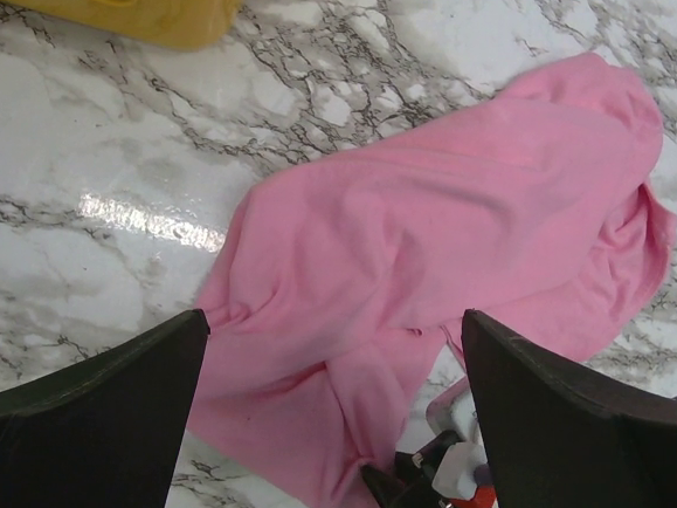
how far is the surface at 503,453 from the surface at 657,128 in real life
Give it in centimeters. 39 cm
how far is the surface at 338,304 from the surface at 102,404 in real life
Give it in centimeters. 22 cm
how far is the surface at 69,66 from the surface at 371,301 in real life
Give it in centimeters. 24 cm
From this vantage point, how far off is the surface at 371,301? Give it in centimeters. 32 cm
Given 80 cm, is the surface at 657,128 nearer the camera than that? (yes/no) yes
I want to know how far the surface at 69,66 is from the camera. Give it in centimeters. 28 cm
